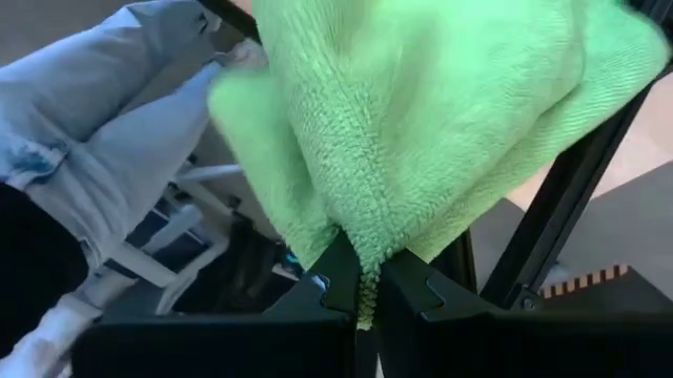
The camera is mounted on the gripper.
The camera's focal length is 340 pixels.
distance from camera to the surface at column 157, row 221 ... 1.172 m.
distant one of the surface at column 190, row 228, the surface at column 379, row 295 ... The surface at column 190, row 228.
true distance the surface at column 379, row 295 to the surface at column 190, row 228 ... 1.294 m.
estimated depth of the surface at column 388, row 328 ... 0.078 m.
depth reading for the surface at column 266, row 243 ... 2.031 m.
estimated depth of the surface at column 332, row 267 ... 0.076 m.
